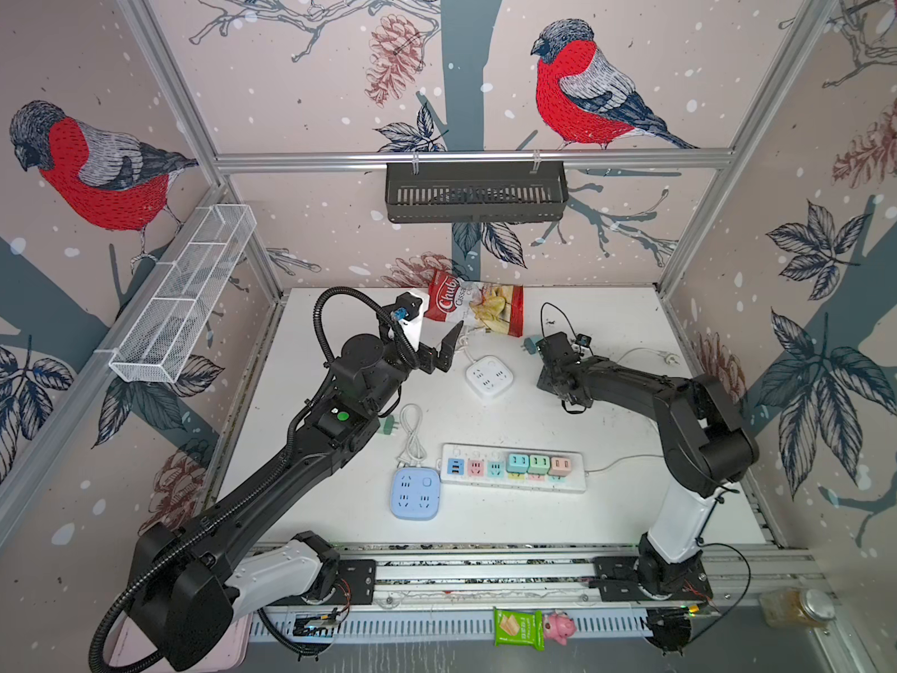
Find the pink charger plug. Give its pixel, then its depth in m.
(560, 466), 0.818 m
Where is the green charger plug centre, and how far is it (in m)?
(539, 465), 0.820 m
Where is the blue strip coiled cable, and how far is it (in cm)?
(415, 451), 90.3 cm
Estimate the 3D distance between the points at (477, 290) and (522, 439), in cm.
45.0
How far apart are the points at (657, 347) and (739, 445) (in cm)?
61.9
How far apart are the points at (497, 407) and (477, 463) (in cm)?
16.6
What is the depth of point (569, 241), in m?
1.165
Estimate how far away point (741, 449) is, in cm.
50.5
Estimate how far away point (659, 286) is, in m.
1.253
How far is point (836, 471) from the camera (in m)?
0.702
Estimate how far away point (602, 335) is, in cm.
111.8
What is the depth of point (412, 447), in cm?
91.7
